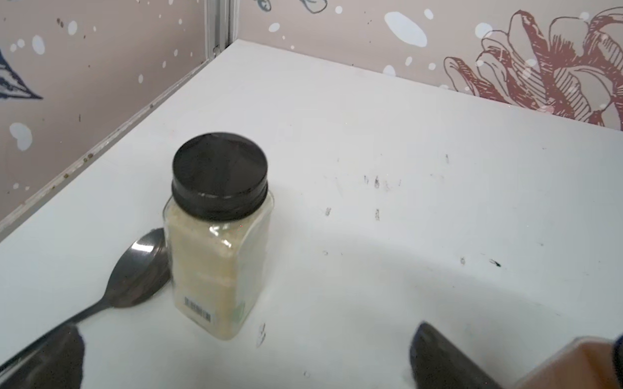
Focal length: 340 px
camera distance: point 128,32 less than point 202,50? (yes/no)
=> Yes.
Using depth, how far is point 348,80 from point 352,360? Answer in a sentence.
=> In the real scene, point 348,80 and point 352,360 are separated by 33.0 cm, point to point.
Can you tell me whether point 488,316 or the pale spice jar is closer to the camera? Answer in a sentence.
=> When point 488,316 and the pale spice jar are compared by distance to the camera, the closer is the pale spice jar.
